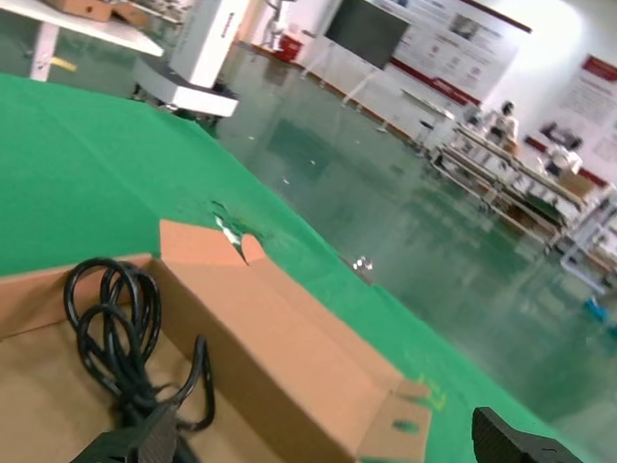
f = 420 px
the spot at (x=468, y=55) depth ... 6.04 meters
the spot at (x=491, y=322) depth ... 3.04 meters
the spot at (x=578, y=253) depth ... 5.45 meters
